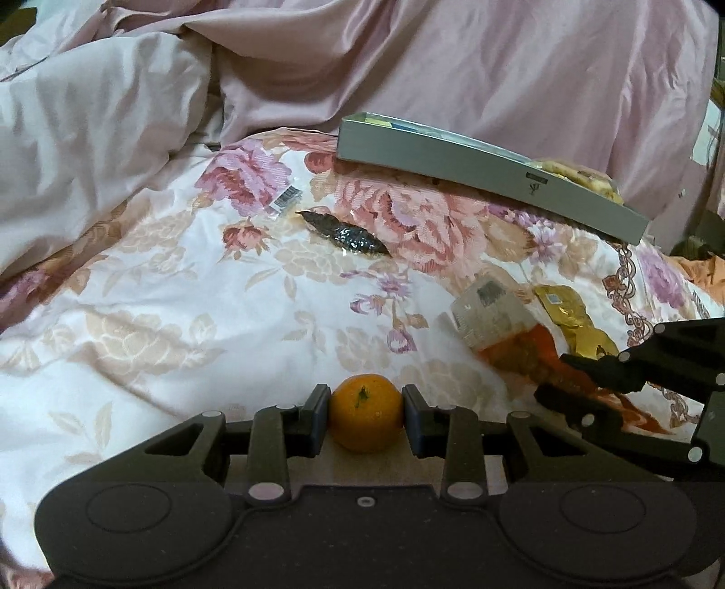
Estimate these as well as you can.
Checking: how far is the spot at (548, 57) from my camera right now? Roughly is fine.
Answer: Around 40 cm.
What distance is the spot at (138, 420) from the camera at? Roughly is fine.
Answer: Around 11 cm.
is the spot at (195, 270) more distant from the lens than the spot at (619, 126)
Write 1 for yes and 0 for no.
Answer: 0
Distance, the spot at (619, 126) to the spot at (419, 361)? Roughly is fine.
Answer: Around 76 cm.
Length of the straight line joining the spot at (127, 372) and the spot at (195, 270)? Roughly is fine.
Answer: Around 11 cm.
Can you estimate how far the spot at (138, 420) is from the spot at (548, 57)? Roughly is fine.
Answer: Around 70 cm.
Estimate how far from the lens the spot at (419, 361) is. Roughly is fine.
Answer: Around 20 cm.
